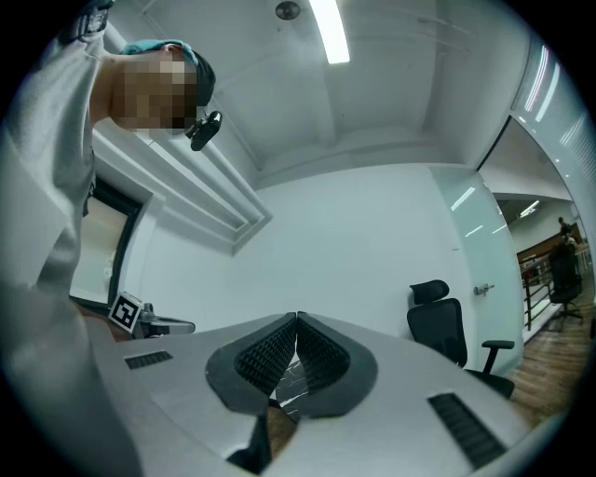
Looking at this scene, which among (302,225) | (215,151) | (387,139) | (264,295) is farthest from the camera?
(387,139)

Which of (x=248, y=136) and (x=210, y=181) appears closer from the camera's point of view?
(x=210, y=181)

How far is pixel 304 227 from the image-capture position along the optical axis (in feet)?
4.653

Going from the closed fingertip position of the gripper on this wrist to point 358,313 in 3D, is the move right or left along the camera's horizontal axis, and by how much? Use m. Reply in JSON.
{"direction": "right", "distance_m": 0.488}

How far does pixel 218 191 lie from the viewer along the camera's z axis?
1126 millimetres

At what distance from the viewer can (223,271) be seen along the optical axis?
142.9 centimetres

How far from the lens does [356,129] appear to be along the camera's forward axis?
5.959ft

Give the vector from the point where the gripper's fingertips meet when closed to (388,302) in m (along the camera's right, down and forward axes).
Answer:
(0.728, 0.446, 0.864)

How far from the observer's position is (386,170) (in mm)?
1383

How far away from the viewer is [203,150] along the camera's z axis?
2.407ft

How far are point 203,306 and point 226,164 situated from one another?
4.050ft

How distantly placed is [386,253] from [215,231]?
1.695m

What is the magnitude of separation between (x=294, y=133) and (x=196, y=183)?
1.598m

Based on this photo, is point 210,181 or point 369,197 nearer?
point 210,181

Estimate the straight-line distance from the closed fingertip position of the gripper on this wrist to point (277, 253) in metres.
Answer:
1.316

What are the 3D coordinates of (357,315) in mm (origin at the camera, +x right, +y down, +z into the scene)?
(465, 604, 1010)

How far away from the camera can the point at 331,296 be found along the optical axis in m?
1.121

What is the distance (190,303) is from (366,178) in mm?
2133

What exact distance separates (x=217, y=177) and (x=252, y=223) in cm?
67.9

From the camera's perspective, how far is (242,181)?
3.524 ft

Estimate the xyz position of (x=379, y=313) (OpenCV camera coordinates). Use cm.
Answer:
(64.0, 58.4, 96.3)

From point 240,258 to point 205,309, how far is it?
0.648 m

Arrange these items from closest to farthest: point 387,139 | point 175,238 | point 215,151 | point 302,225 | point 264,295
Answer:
point 215,151
point 175,238
point 264,295
point 302,225
point 387,139

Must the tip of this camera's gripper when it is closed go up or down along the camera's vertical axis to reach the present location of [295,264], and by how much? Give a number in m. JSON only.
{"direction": "down", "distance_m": 0.171}

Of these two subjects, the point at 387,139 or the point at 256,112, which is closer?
the point at 256,112

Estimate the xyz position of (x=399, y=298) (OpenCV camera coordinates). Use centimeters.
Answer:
(80.7, 47.1, 95.3)

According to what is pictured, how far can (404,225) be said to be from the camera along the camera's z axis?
1131mm
